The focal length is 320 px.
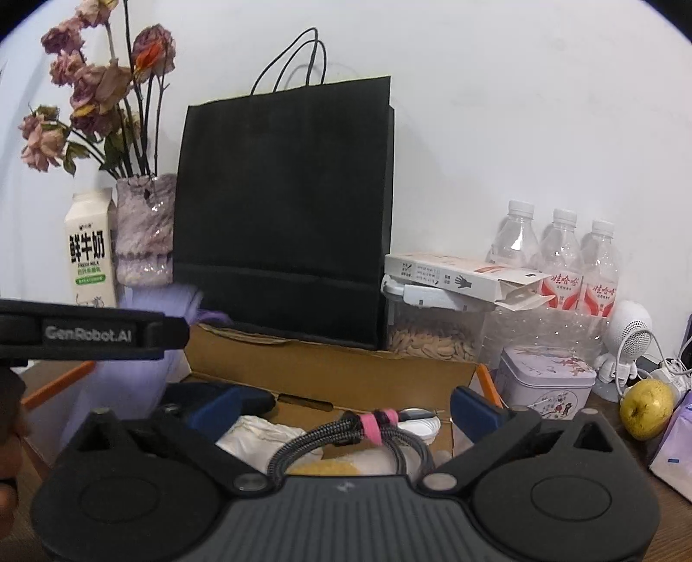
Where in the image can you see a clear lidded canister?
[433, 328]

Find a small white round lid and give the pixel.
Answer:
(417,426)

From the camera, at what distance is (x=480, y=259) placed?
1.257 feet

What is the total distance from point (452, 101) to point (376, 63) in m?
0.11

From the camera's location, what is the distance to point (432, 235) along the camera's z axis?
38.7 cm

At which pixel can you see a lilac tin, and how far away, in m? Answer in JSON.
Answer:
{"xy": [545, 385], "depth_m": 0.265}

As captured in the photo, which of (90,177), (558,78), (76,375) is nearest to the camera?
(76,375)

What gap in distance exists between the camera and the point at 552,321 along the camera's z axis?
33.2 centimetres

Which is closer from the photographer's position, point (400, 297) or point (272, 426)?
point (272, 426)

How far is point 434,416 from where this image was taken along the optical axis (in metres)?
0.28

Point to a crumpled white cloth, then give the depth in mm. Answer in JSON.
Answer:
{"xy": [260, 436], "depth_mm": 211}

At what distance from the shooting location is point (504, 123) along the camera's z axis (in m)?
0.32

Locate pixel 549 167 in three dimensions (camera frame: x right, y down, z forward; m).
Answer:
(0.260, -0.185, 0.322)

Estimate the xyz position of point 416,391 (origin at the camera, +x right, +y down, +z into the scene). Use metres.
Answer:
(0.064, 0.073, 0.287)

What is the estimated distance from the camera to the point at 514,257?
1.113ft

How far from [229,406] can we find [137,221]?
337 millimetres

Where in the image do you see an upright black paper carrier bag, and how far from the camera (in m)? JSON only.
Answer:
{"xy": [285, 215], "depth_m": 0.305}

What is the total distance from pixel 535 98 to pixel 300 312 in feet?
1.33

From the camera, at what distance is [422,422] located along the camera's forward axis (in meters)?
0.27

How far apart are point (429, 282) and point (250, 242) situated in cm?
18.7

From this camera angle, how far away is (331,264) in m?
0.30

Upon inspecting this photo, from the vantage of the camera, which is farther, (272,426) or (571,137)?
(571,137)
